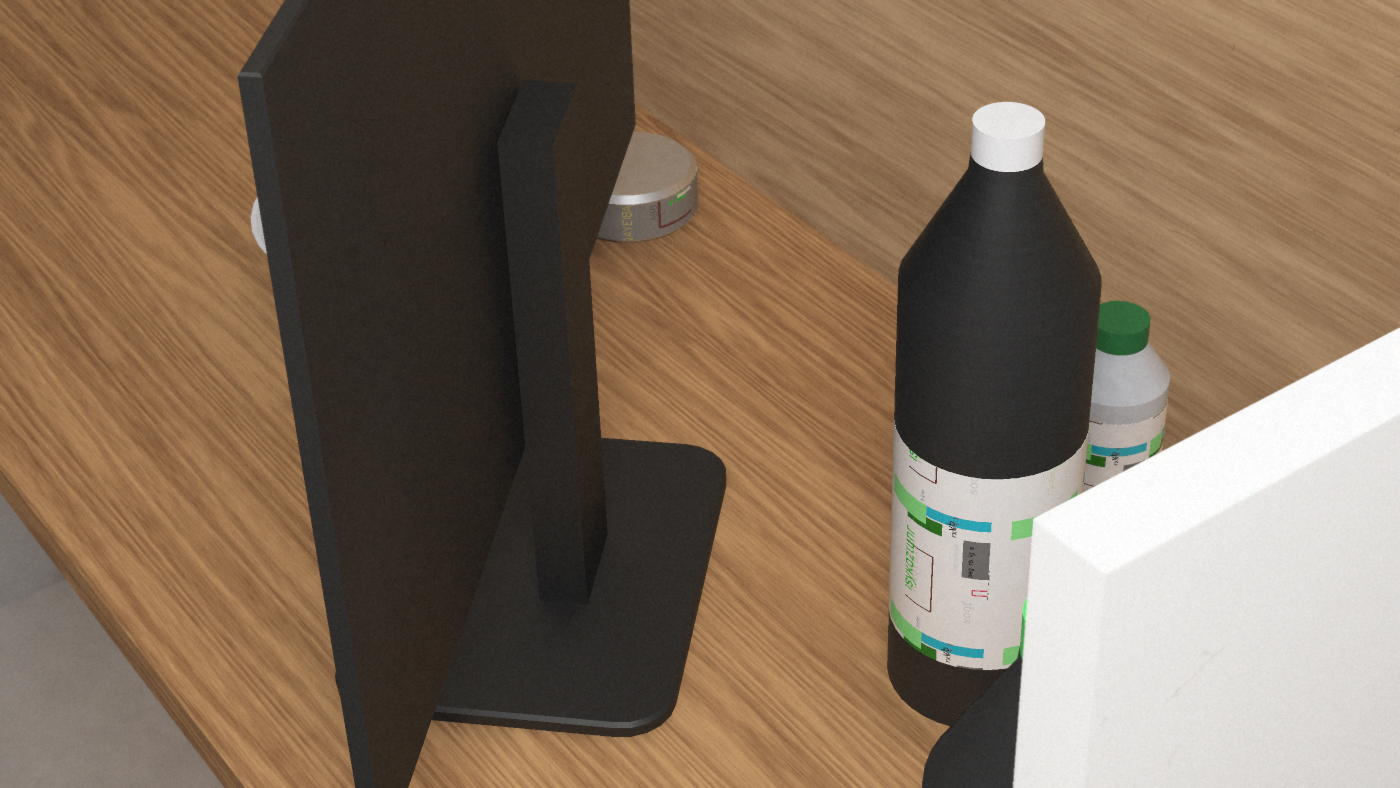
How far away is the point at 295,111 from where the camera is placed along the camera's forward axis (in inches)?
29.89

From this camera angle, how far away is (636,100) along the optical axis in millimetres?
2095

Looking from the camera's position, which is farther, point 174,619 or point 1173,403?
point 1173,403

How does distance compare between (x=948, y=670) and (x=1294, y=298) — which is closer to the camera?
(x=948, y=670)

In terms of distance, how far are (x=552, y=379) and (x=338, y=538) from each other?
0.281 metres

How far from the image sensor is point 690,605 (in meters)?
1.190

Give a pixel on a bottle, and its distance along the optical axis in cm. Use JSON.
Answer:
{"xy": [984, 411], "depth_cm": 101.4}

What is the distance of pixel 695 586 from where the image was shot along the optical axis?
120.2 cm

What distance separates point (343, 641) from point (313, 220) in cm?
17.0

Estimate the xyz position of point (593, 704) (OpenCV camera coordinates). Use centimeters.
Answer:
(-5.1, 15.0, 113.6)

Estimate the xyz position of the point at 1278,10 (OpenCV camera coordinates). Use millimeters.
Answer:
(343, -228, 1399)

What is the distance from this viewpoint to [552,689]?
45.07 inches

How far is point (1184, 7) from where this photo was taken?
4.805 ft

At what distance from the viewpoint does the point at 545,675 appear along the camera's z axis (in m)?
1.153

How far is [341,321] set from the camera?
826mm

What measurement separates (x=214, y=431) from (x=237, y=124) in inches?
13.54

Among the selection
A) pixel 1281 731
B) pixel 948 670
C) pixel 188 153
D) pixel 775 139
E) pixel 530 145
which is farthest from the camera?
pixel 775 139

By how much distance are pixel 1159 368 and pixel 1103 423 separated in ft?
0.133
